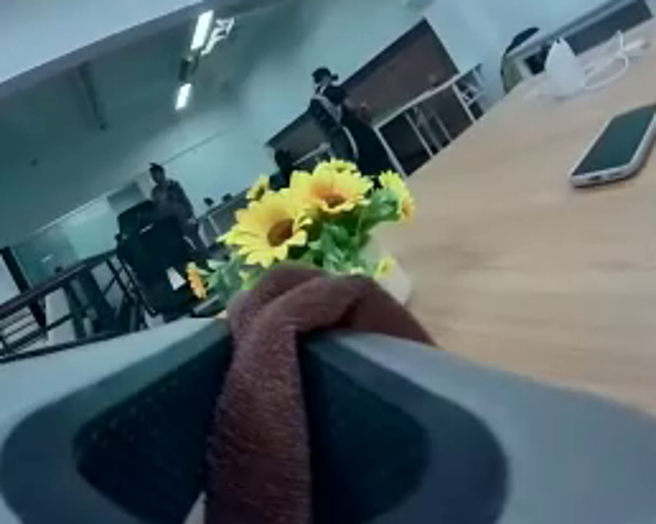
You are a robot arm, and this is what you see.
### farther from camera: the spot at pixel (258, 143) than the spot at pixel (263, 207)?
Yep

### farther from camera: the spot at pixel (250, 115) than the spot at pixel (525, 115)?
Yep

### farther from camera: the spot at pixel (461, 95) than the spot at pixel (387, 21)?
Nope

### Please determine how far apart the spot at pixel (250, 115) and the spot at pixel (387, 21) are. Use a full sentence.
The direct distance between the spot at pixel (250, 115) and the spot at pixel (387, 21) works out to 2.62 metres.

